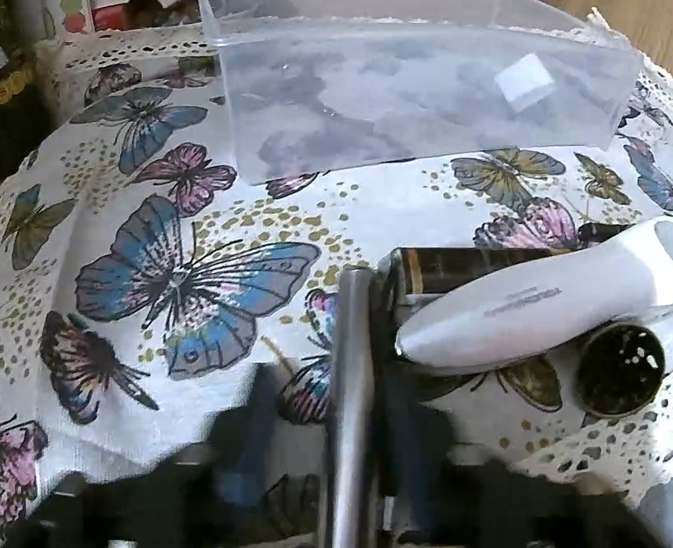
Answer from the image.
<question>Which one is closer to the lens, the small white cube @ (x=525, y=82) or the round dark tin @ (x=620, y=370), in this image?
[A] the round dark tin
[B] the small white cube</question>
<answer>[A] the round dark tin</answer>
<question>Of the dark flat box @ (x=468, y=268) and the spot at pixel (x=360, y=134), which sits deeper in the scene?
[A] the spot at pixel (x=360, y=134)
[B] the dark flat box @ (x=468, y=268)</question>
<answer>[A] the spot at pixel (x=360, y=134)</answer>
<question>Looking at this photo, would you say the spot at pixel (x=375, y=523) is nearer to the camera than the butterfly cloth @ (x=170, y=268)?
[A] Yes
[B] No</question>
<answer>[A] Yes</answer>
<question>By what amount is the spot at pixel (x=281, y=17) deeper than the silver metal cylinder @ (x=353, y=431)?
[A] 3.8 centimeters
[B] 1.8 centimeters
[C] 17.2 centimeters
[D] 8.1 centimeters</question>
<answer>[C] 17.2 centimeters</answer>
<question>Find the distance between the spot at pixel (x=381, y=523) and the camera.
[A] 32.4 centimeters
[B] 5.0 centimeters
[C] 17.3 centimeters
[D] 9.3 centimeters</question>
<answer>[D] 9.3 centimeters</answer>
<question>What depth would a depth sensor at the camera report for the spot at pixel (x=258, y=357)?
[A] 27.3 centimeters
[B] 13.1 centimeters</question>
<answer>[B] 13.1 centimeters</answer>
